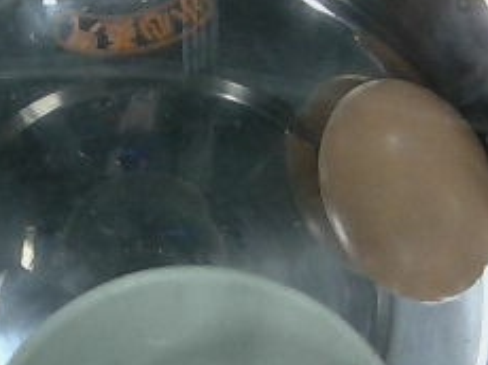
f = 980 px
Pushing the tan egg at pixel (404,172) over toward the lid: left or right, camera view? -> Left
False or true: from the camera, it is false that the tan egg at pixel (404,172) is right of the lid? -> False
